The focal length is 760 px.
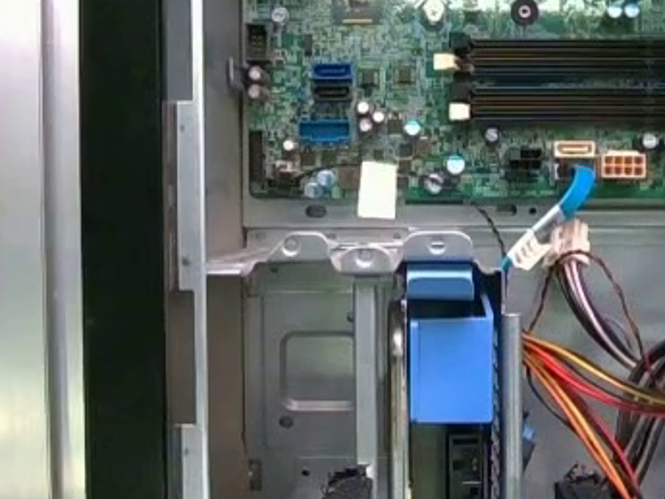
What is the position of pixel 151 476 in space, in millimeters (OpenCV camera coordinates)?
(-41, 52, 180)

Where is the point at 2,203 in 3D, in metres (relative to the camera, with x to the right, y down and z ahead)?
(-0.150, -0.021, 0.363)

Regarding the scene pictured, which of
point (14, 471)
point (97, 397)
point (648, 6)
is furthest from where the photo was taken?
point (14, 471)

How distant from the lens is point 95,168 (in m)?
0.18

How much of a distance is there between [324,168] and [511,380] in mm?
155

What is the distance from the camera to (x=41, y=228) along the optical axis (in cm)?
36.1

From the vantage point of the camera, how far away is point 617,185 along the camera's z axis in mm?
316

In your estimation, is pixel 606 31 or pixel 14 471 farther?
pixel 14 471

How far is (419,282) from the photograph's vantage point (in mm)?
183

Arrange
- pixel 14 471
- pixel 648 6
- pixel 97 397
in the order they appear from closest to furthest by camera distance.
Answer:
pixel 97 397
pixel 648 6
pixel 14 471

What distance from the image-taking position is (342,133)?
0.32 metres

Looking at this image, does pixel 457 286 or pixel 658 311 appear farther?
pixel 658 311

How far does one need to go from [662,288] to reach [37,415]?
0.950 feet

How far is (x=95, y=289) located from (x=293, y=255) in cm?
4.6

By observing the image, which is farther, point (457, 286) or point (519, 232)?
point (519, 232)

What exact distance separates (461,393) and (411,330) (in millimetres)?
20

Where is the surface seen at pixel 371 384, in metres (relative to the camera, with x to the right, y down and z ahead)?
(0.010, 0.034, 0.194)

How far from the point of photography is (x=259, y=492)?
350mm

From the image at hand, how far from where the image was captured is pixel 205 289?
185 mm

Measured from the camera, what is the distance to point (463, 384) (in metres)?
0.19

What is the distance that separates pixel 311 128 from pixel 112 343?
16.7 cm

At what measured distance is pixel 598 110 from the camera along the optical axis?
1.018ft

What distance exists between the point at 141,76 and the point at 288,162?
0.15 meters
